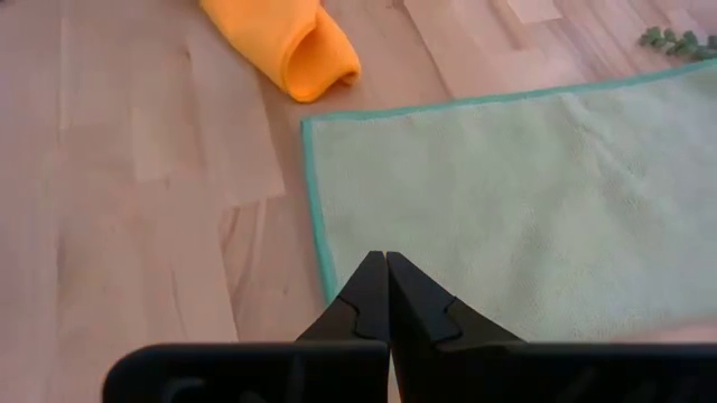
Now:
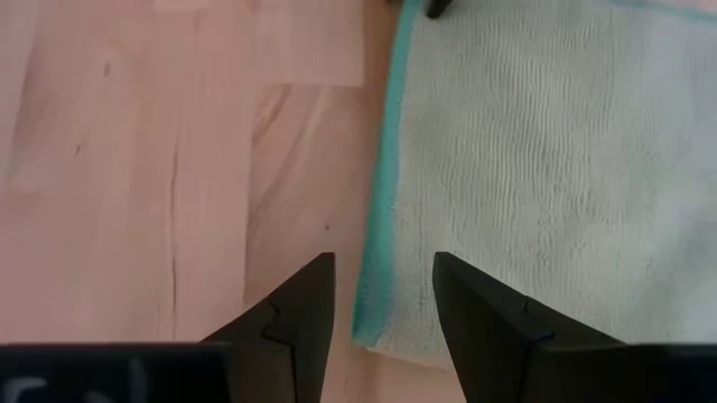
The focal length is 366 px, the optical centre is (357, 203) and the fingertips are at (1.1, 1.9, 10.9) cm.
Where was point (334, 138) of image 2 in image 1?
[276, 232]
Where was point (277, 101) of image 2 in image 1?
[232, 218]
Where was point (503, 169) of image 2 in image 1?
[401, 234]
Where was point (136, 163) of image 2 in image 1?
[145, 287]
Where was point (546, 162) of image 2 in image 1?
[426, 220]
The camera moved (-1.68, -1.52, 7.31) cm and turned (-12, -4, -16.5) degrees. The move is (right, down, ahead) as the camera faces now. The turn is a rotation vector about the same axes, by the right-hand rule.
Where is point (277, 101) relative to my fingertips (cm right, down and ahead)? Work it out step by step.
Match in image 1: (232, 218)
Lens distortion: small
With the camera's turn undone = (232, 218) rotated by (12, 4, 16.5) degrees = (269, 109)
Parallax in x = 269 − 277 = -8 px, too small to triangulate
Depth ≈ 15.0 cm
Right of the camera = (x − centre x) × depth ÷ focal length = (277 − 357) × 15.0 ÷ 366 = -3.3 cm
Down from the camera = (y − centre y) × depth ÷ focal length = (101 − 203) × 15.0 ÷ 366 = -4.2 cm
From the fingertips = (right, down, depth) − fingertips = (-3.3, -4.2, 15.0) − (1.1, 1.9, 10.9) = (-4.4, -6.1, 4.1) cm
Between the fingers? no
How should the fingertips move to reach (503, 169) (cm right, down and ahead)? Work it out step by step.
Match in image 1: (401, 234)
Lens distortion: small
With the camera's turn undone = (401, 234) rotated by (12, 4, 16.5) degrees = (427, 173)
Parallax in x = 427 − 503 = -76 px
Pixels from centre = 427 − 357 = 70 px
Depth = (focal length × move right − pixels from centre × move ahead) ÷ parallax = (366 × (-1.68) − 70 × 7.31) ÷ (-76) = (-614.88 − 511.7) ÷ (-76) = -1126.58 ÷ (-76) = 14.8 cm
Right of the camera = (x − centre x) × depth ÷ focal length = (503 − 357) × 14.8 ÷ 366 = 5.9 cm
Down from the camera = (y − centre y) × depth ÷ focal length = (169 − 203) × 14.8 ÷ 366 = -1.4 cm
From the fingertips = (right, down, depth) − fingertips = (5.9, -1.4, 14.8) − (1.1, 1.9, 10.9) = (4.8, -3.3, 3.9) cm
Between the fingers? no
